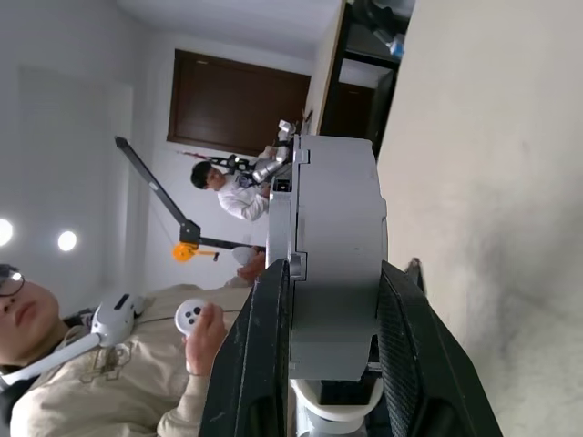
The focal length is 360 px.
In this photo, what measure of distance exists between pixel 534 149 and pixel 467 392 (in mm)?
234

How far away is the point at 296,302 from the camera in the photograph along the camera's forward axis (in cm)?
9.2

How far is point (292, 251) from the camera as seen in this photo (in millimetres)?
90

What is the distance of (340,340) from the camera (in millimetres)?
98

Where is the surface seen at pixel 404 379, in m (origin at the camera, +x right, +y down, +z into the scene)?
(0.023, 0.032, 0.070)

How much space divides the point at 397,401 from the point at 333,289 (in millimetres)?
29

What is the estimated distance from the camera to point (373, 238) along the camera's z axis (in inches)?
3.70

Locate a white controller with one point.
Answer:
[191, 316]

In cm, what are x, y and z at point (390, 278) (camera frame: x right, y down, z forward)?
(2.5, 1.5, 8.8)

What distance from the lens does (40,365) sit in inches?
26.82

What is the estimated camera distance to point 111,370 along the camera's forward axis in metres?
0.676

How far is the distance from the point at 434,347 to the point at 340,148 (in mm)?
67

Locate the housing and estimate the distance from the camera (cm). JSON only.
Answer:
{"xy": [333, 238], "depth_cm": 9.3}

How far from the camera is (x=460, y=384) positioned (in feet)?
0.212

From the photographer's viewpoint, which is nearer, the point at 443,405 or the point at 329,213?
the point at 443,405

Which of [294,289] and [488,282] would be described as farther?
[488,282]

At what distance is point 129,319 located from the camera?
0.737 meters

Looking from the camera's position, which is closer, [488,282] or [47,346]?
[488,282]
